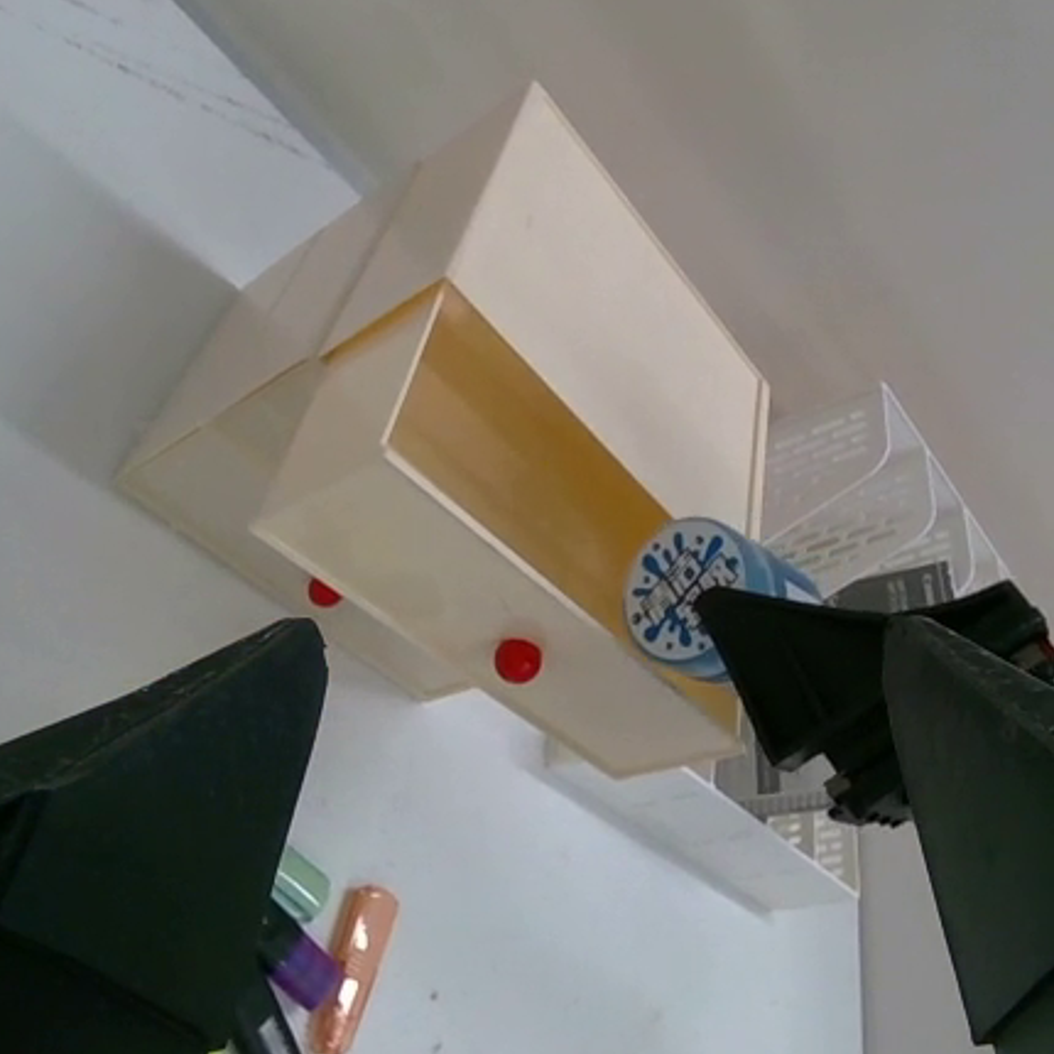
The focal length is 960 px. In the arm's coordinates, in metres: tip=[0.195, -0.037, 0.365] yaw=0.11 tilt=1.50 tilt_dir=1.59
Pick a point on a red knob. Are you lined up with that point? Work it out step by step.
Red knob: pixel (515, 660)
Going straight down, the gripper lands: left of the image
Offset right in the image ≈ 0.147 m
Offset up in the image ≈ 0.095 m
Image right, in the arm's axes = (cos(yaw), sin(yaw)) = (cos(0.11), sin(0.11)) = (0.994, 0.110)
Image up, in the arm's axes = (-sin(yaw), cos(yaw)) = (-0.110, 0.994)
Move = offset right × image right + offset up × image up = 0.147 × (0.994, 0.110) + 0.095 × (-0.110, 0.994) = (0.136, 0.111) m
Target = tip + move = (0.195, -0.037) + (0.136, 0.111) = (0.331, 0.074) m
Distance to move = √(0.136² + 0.111²) = 0.176 m
Lined up (within 0.02 m)? 0.176 ≥ 0.02, so no
